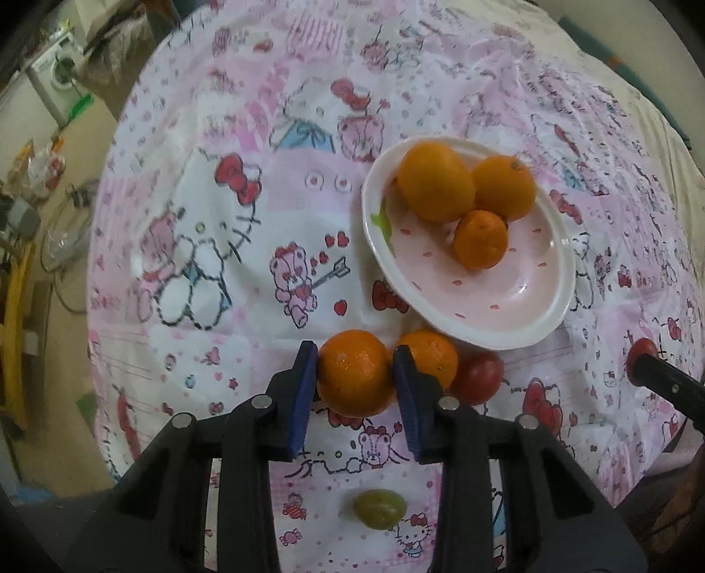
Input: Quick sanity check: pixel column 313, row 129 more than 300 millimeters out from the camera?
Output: Nope
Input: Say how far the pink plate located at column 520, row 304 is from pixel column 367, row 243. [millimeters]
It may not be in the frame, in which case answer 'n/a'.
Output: 134 millimeters
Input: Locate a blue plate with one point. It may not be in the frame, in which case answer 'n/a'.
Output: n/a
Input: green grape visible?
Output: Yep
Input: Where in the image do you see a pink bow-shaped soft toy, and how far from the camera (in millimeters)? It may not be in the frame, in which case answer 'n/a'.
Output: n/a
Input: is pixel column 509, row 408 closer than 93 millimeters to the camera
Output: Nope
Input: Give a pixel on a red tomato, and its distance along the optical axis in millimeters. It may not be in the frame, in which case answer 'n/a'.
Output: column 478, row 377, 154 millimeters
